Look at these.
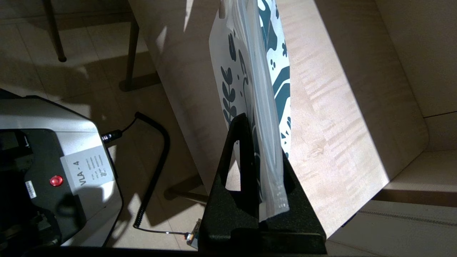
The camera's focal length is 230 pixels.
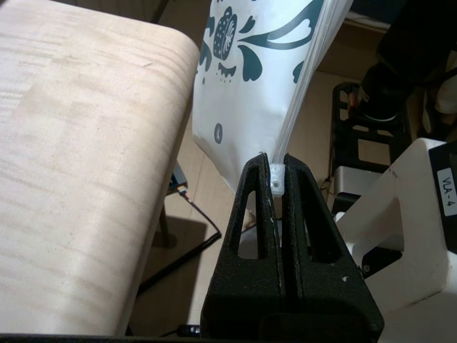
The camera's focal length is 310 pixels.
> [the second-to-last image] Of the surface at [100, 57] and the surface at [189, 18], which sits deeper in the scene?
the surface at [100, 57]
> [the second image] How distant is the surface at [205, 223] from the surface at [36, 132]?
82.2 centimeters
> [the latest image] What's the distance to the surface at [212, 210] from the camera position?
109.3 centimeters
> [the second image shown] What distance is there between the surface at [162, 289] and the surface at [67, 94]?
77.1 centimeters
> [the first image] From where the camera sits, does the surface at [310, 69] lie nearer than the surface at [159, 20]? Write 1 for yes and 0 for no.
0
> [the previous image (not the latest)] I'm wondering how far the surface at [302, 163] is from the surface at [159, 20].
20.9 centimeters
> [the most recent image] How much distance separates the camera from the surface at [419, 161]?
26.7 centimeters
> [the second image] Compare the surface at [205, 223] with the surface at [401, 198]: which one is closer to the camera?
the surface at [401, 198]
